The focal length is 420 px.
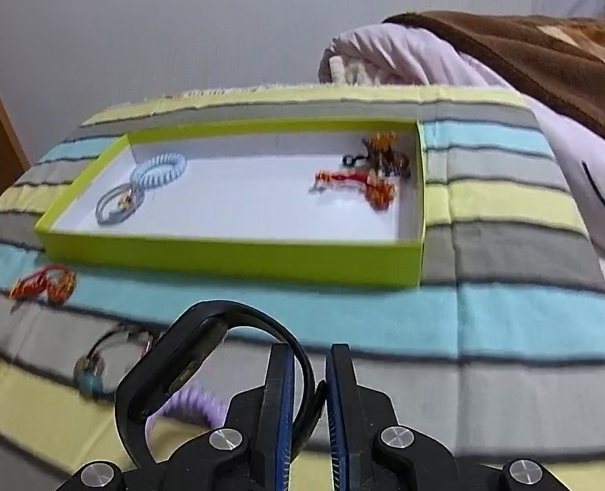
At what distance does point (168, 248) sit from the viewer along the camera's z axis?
246mm

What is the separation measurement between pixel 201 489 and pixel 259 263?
181 mm

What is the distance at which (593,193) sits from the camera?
0.356 meters

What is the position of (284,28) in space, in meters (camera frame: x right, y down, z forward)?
(-0.063, -0.738, 1.273)

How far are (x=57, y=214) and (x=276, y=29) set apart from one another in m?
1.204

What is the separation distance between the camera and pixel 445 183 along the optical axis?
0.298 meters

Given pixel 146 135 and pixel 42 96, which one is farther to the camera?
pixel 42 96

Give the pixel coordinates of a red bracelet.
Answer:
(43, 284)

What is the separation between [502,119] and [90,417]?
1.368ft

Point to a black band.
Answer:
(201,347)

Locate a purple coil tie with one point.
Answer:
[190,402]

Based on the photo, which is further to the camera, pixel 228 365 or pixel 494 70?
pixel 494 70

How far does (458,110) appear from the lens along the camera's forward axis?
387mm

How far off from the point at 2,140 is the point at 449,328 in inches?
45.87

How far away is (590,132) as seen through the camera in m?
0.416

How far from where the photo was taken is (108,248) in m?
0.261

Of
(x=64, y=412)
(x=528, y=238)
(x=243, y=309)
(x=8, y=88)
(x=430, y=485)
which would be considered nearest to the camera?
(x=430, y=485)

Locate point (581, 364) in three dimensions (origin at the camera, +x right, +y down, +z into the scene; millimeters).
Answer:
(142, 60, 170)

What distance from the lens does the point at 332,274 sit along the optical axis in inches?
9.15

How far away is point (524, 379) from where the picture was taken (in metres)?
0.173
